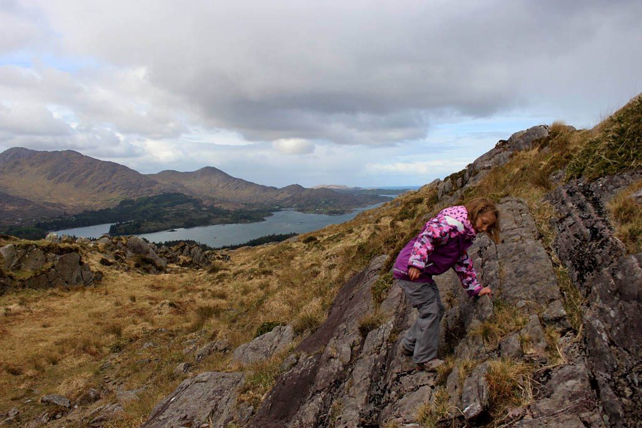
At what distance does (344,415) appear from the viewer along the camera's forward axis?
17.7ft

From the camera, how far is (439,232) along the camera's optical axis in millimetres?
4738

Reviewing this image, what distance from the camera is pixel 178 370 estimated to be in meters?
12.7

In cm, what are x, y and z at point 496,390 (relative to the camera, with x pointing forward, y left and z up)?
(382, -226, -227)

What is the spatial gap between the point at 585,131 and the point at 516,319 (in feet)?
39.0

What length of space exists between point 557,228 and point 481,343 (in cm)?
322

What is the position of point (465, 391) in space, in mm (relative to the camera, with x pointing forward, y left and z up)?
(4109, -2006, -2472)

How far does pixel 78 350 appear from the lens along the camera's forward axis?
1767cm

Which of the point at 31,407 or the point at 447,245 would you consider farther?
the point at 31,407

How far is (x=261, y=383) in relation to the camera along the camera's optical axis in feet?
26.5

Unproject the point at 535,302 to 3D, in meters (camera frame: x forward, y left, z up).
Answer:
(4.83, -3.51, -1.45)

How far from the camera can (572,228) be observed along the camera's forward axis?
557 cm

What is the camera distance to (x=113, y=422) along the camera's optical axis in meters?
9.42

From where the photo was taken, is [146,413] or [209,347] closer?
[146,413]

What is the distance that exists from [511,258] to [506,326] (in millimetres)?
2093

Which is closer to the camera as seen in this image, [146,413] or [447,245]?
[447,245]

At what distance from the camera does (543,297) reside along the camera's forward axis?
15.9 feet

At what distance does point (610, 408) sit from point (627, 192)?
3.71m

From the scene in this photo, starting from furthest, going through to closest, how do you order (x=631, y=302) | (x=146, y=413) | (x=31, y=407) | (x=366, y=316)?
(x=31, y=407), (x=146, y=413), (x=366, y=316), (x=631, y=302)

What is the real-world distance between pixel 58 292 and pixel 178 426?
108 ft

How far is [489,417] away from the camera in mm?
3758

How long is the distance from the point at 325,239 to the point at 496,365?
3169 cm

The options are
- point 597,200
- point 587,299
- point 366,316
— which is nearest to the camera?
point 587,299
